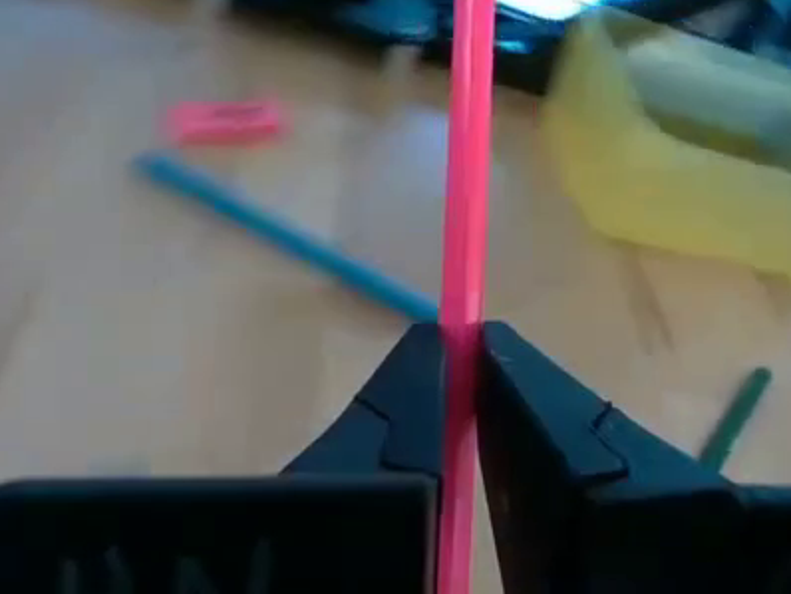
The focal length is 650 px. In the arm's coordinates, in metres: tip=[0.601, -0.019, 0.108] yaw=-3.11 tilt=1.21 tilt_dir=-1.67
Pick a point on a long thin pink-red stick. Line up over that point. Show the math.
Long thin pink-red stick: pixel (464, 177)
Where the gripper would land: (329, 580)
Offset right in the image ≈ -0.007 m (as if seen from straight overhead; perspective puts the point's pixel right of the landing spot)
Offset up in the image ≈ 0.023 m
Image right, in the arm's axes = (cos(yaw), sin(yaw)) = (cos(-3.11), sin(-3.11)) = (-1.000, -0.032)
Image up, in the arm's axes = (-sin(yaw), cos(yaw)) = (0.032, -1.000)
Move = offset right × image right + offset up × image up = -0.007 × (-1.000, -0.032) + 0.023 × (0.032, -1.000) = (0.008, -0.023) m
New position = tip + move = (0.601, -0.019) + (0.008, -0.023) = (0.609, -0.042) m
Distance to move = √(0.008² + (-0.023)²) = 0.024 m
Lined up already (within 0.02 m)? 0.024 ≥ 0.02, so no
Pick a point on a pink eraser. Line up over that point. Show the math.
Pink eraser: pixel (225, 122)
Where the gripper would land: (329, 580)
Offset right in the image ≈ -0.067 m
Offset up in the image ≈ 0.176 m
Image right, in the arm's axes = (cos(yaw), sin(yaw)) = (cos(-3.11), sin(-3.11)) = (-1.000, -0.032)
Image up, in the arm's axes = (-sin(yaw), cos(yaw)) = (0.032, -1.000)
Move = offset right × image right + offset up × image up = -0.067 × (-1.000, -0.032) + 0.176 × (0.032, -1.000) = (0.073, -0.174) m
New position = tip + move = (0.601, -0.019) + (0.073, -0.174) = (0.674, -0.193) m
Distance to move = √(0.073² + (-0.174)²) = 0.189 m
Lined up already (within 0.02 m)? 0.189 ≥ 0.02, so no
